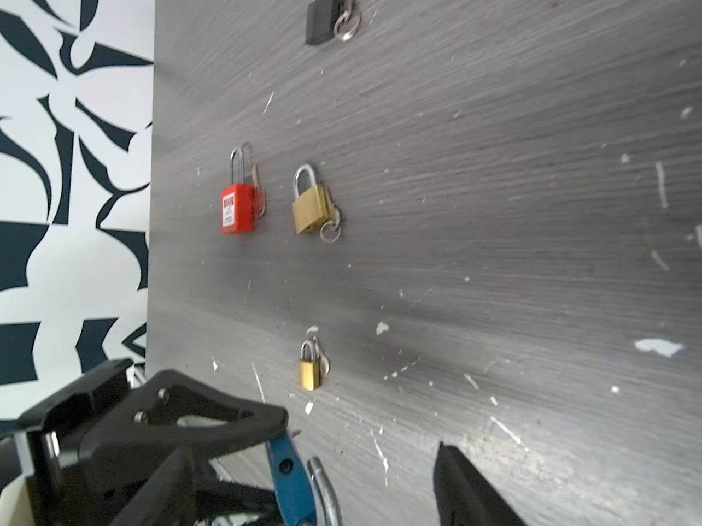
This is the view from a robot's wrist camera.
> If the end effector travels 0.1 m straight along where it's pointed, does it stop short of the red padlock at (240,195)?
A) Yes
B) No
A
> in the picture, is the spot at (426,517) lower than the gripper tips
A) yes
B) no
A
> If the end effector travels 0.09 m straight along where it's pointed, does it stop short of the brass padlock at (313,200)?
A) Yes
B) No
A
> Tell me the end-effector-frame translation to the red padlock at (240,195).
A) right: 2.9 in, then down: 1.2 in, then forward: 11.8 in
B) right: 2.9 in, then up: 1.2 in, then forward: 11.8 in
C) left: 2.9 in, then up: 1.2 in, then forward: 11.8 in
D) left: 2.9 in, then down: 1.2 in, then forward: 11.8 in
D
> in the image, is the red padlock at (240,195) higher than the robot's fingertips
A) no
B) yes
B
